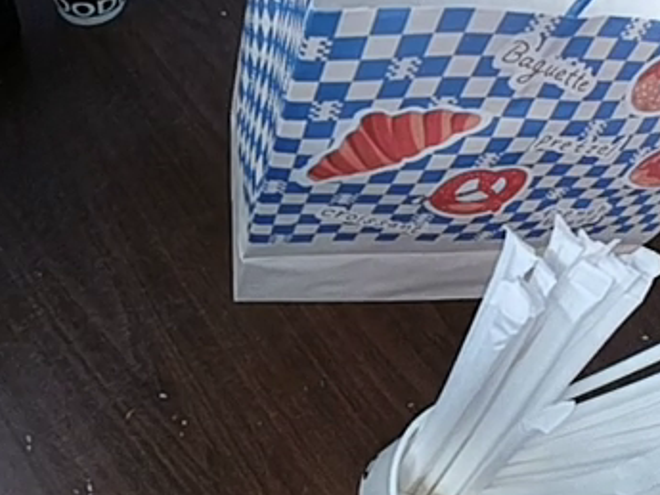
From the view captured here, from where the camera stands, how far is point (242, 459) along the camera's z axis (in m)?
0.389

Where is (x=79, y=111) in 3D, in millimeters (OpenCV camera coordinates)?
(-190, -103, 462)

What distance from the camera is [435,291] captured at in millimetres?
443

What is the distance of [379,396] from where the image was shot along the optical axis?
0.425m

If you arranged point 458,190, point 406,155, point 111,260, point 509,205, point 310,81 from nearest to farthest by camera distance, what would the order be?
point 310,81, point 406,155, point 458,190, point 509,205, point 111,260

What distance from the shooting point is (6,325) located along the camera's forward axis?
0.387m

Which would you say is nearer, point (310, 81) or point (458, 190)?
point (310, 81)

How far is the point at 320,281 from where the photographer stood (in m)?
0.406

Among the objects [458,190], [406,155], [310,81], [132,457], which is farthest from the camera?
[132,457]

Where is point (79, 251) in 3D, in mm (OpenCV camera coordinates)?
(-170, 4, 419)

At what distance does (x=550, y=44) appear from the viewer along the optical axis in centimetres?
22.2

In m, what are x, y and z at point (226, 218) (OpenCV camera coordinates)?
(-0.073, -0.020, 0.453)

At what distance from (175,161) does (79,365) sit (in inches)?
6.48

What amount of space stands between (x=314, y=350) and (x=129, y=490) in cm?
15.0

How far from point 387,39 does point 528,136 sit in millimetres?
98

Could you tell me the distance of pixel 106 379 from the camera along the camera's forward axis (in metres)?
0.390

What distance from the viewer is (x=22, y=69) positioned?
0.466 meters

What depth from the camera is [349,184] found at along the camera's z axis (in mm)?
284

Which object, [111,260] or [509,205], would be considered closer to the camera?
[509,205]

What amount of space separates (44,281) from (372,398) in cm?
23.1

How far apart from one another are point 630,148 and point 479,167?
0.274 feet

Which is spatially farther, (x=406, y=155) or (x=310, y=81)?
(x=406, y=155)

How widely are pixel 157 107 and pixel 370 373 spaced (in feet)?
0.831
